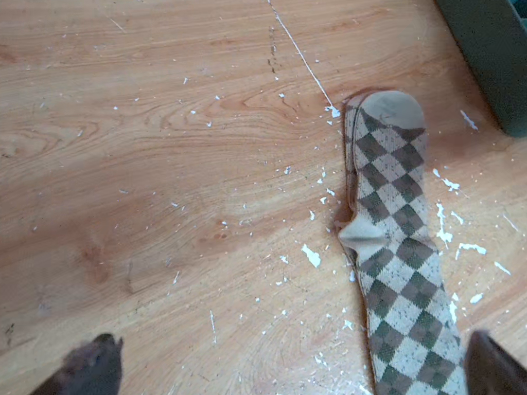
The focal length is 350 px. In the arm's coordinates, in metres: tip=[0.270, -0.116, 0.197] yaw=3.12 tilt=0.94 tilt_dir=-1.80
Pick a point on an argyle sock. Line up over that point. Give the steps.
Argyle sock: pixel (413, 339)
Spot straight below the gripper: (218, 340)
Offset right in the image ~ 0.157 m
Offset up in the image ~ -0.001 m
Image right, in the arm's axes = (cos(yaw), sin(yaw)) = (cos(3.12), sin(3.12)) = (-1.000, 0.022)
Image up, in the arm's axes = (-sin(yaw), cos(yaw)) = (-0.022, -1.000)
Move = offset right * image right + offset up * image up = 0.157 * (-1.000, 0.022) + (-0.001) * (-0.022, -1.000) = (-0.157, 0.004) m
Goal = tip + move = (0.270, -0.116) + (-0.157, 0.004) = (0.113, -0.112) m
Distance to move = sqrt((-0.157)**2 + 0.004**2) = 0.157 m
Lined up already (within 0.02 m)? 0.157 >= 0.02, so no
